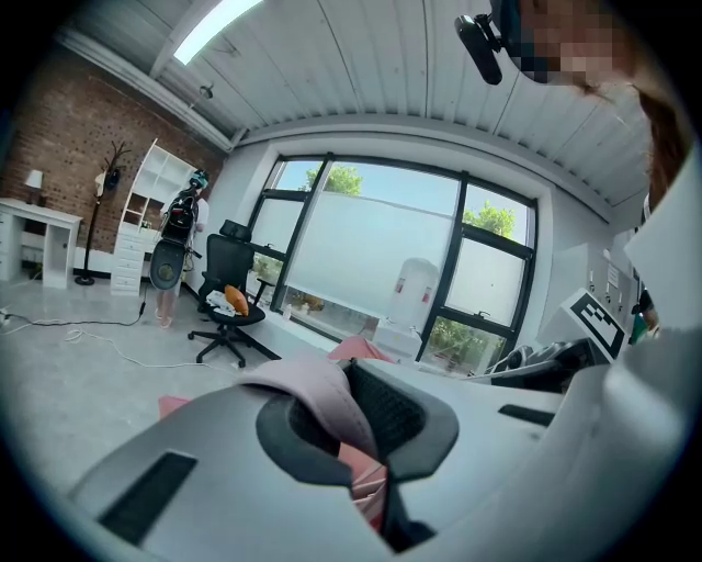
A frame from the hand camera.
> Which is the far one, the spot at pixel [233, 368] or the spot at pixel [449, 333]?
the spot at pixel [449, 333]
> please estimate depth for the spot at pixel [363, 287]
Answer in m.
1.79m
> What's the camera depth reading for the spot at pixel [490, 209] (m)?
1.47m
